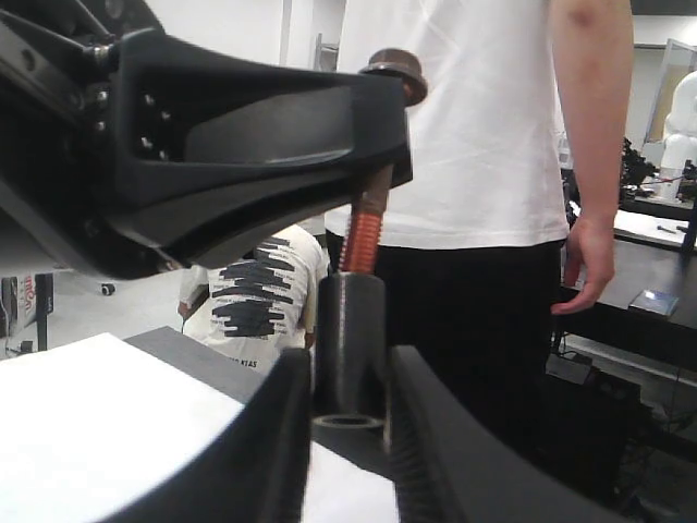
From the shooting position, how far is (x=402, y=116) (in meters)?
0.139

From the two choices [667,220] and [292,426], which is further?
[667,220]

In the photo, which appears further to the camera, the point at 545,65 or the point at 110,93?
the point at 545,65

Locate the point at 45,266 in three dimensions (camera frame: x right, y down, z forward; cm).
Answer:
(-8.6, 0.9, 15.2)

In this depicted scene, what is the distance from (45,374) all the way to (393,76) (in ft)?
2.081

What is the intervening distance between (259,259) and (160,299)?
4.264ft

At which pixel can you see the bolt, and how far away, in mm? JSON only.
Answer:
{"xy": [369, 213], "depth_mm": 138}

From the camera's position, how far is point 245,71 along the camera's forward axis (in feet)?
0.455

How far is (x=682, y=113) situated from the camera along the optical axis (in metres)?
2.532

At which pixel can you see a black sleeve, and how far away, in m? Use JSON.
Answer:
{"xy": [350, 332], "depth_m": 0.118}

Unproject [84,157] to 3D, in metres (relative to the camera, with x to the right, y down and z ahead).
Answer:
(-0.065, -0.019, 0.132)

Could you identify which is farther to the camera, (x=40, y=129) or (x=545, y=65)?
(x=545, y=65)

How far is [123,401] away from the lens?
0.587m

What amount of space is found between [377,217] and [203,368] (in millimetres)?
595

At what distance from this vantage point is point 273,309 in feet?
5.206

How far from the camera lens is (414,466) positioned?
0.087 m

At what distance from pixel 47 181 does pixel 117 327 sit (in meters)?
2.420

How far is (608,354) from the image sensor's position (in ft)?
7.664

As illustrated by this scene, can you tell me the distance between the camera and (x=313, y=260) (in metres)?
1.734
